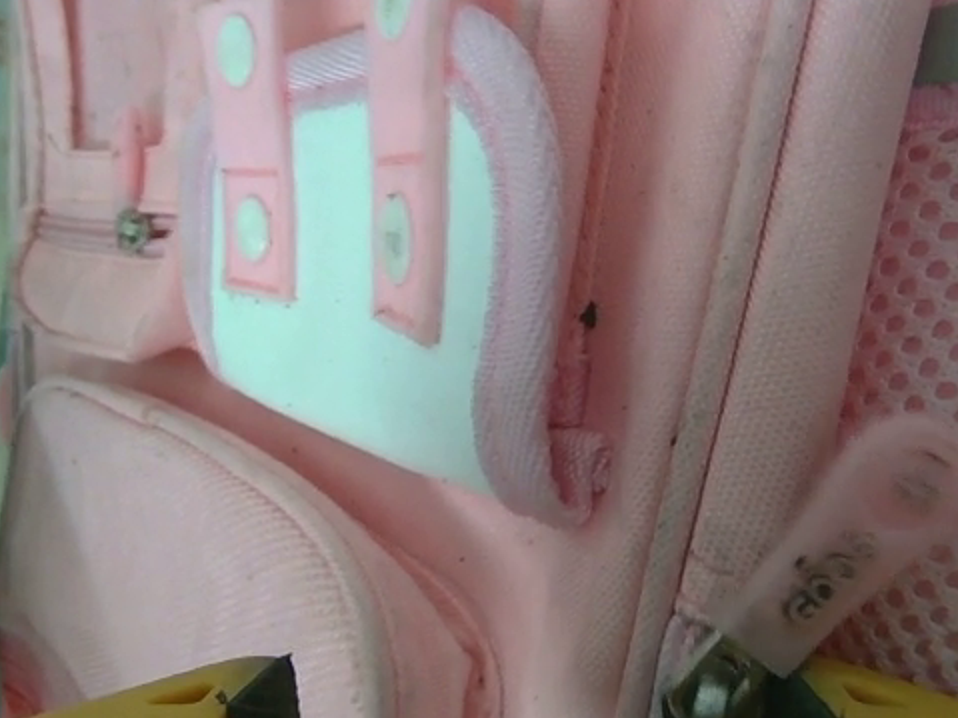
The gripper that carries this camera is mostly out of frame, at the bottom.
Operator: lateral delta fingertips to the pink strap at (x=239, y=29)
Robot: left by 0.056 metres
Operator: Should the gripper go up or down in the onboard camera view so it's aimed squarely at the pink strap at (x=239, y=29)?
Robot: up
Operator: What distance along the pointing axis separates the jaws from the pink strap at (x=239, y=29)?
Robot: approx. 0.097 metres
